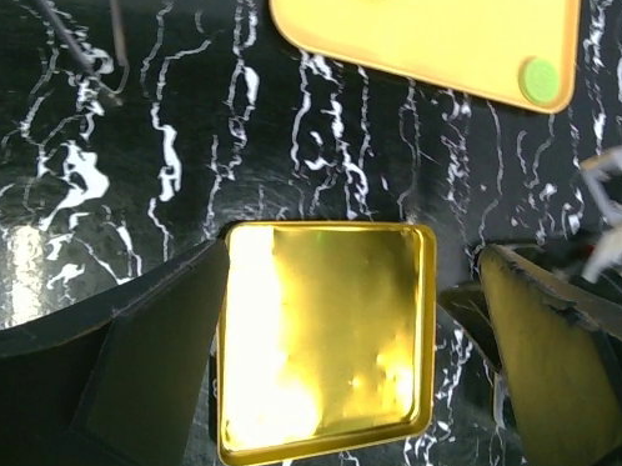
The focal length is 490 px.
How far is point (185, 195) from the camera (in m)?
0.343
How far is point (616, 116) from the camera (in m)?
0.529
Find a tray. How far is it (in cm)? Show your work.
Position in the image: (326, 329)
Opposite edges: (326, 223), (326, 451)
Span in pixels = 451 − 223 = 228 px
Physical span ≈ 17.9 cm
Depth = focal length × physical span ÷ span in pixels = 490 × 17.9 ÷ 228 = 38.5 cm
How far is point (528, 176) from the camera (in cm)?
47.5
